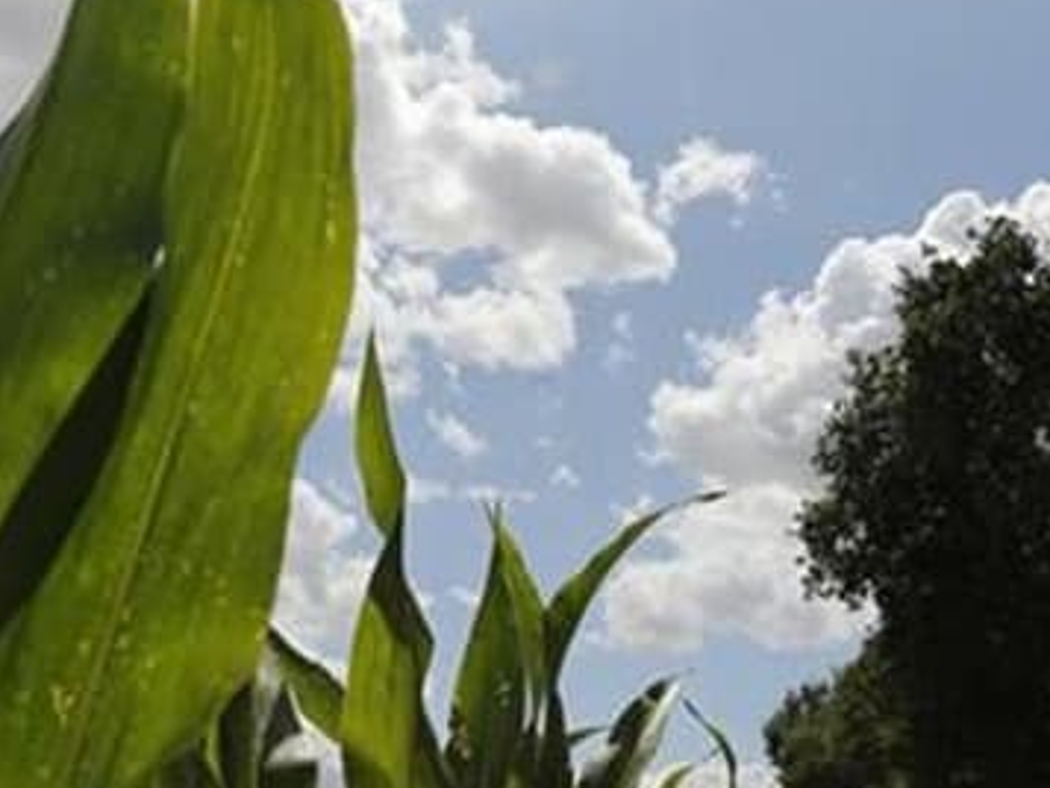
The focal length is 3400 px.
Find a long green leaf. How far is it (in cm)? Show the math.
Location: (377, 445)
Endpoints: (366, 342), (386, 533)
Apparent size = √((386 - 366)² + (533 - 342)²) = 192 px
Physical size ≈ 17.4 cm
Depth = focal length × physical size / apparent size = 3400 × 17.4 / 192 = 308.1 cm
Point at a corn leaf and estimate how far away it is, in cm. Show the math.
Location: (595, 580)
Endpoints: (548, 671), (713, 492)
Apparent size = √((713 - 548)² + (671 - 492)²) = 243 px
Physical size ≈ 25.5 cm
Depth = focal length × physical size / apparent size = 3400 × 25.5 / 243 = 356.8 cm
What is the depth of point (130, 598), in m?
2.164
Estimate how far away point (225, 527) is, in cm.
218.2
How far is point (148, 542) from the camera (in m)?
2.166
